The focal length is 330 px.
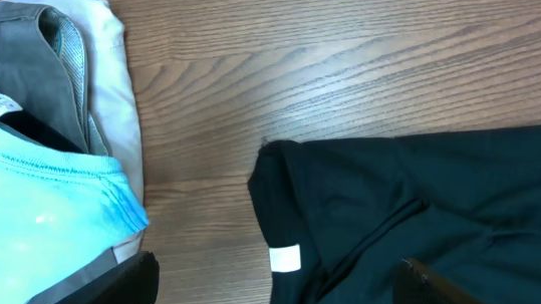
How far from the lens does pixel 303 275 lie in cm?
34.7

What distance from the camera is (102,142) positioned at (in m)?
0.30

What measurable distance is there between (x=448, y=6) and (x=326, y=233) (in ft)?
0.89

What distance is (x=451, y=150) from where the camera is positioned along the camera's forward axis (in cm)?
34.5

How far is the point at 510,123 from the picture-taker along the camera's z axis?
0.35m

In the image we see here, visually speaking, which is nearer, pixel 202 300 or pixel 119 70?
pixel 119 70

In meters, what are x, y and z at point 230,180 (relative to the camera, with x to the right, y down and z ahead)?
(-0.043, 0.030, 0.349)

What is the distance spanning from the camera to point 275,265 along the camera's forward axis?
1.135ft

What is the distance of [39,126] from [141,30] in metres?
0.14

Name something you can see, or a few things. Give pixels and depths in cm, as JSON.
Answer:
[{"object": "shirt", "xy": [458, 204], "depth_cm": 35.0}]

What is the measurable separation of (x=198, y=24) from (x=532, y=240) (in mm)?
430

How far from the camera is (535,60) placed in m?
0.34

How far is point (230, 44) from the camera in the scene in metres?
0.34

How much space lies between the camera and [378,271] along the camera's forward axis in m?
0.35

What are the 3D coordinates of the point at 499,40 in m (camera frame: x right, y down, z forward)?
(0.244, -0.119, 0.339)

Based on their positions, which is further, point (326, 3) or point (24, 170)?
point (326, 3)

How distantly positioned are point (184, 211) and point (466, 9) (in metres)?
0.37

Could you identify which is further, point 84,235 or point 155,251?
point 155,251
